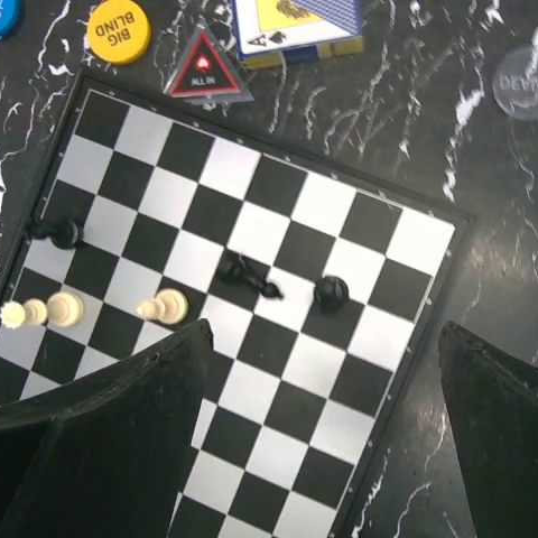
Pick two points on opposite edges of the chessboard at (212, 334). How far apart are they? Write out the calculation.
Real size ~ 30.5 cm
Edge pixels: (11, 257), (393, 403)
Apparent size = sqrt((393 - 11)**2 + (403 - 257)**2) = 409 px
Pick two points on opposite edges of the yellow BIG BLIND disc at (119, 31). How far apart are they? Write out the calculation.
Real size ~ 5.0 cm
Edge pixels: (87, 31), (149, 31)
Apparent size = 149 - 87 = 62 px
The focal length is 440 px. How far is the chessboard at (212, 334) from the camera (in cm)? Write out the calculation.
Distance from the camera = focal length * real size / apparent size = 440 * 30.5 / 409 = 32.8 cm
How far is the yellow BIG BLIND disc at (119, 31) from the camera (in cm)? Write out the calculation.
Distance from the camera = focal length * real size / apparent size = 440 * 5.0 / 62 = 35.5 cm
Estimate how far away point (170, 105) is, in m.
0.32
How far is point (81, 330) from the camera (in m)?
0.32
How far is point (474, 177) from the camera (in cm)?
31.6
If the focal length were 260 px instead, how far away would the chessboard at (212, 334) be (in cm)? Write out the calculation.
Distance from the camera = focal length * real size / apparent size = 260 * 30.5 / 409 = 19.4 cm
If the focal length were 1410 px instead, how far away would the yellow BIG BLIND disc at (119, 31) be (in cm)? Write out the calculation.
Distance from the camera = focal length * real size / apparent size = 1410 * 5.0 / 62 = 113.7 cm
